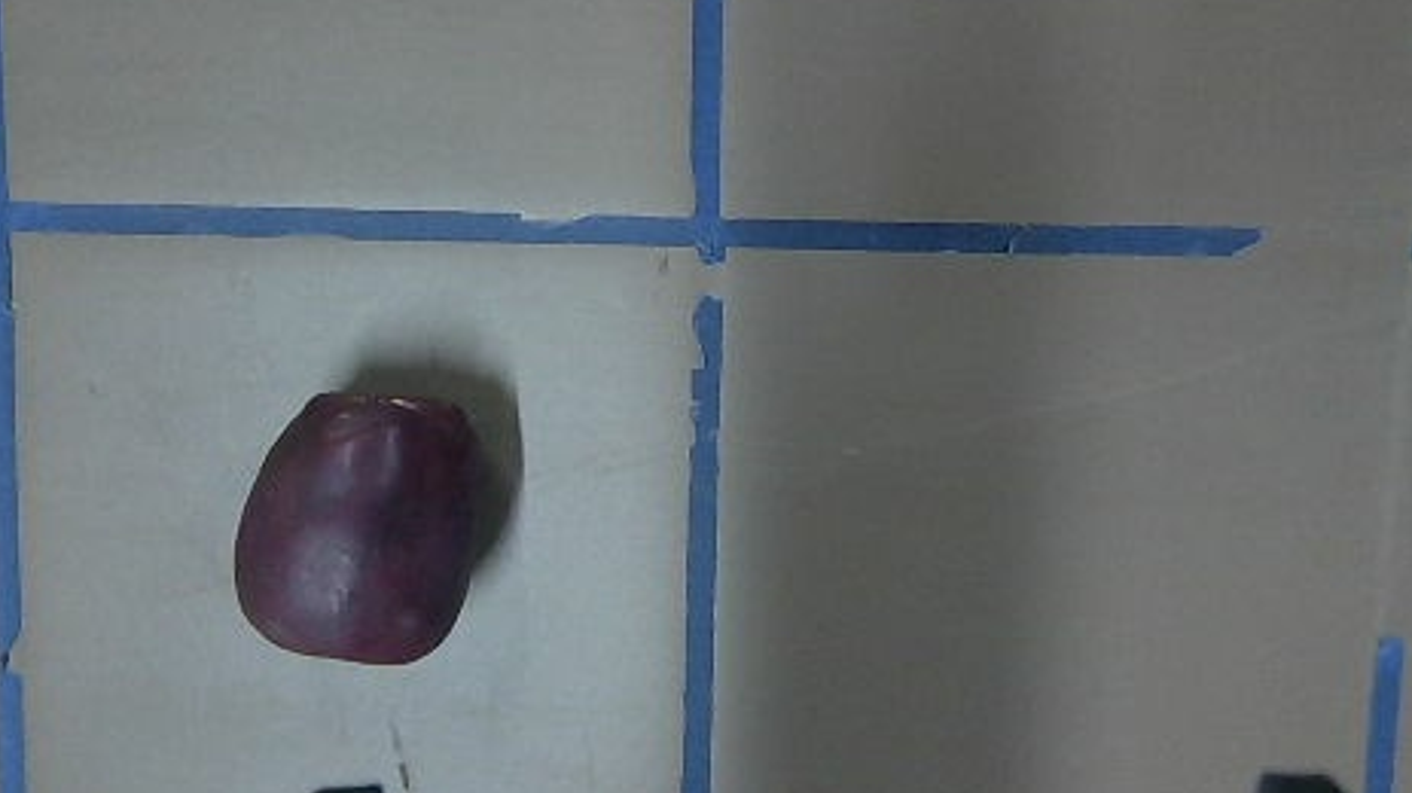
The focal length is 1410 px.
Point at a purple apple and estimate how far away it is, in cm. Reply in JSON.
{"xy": [361, 523], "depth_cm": 42.6}
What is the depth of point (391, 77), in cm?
46.7
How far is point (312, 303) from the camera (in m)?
0.477
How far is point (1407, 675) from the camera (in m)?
0.491
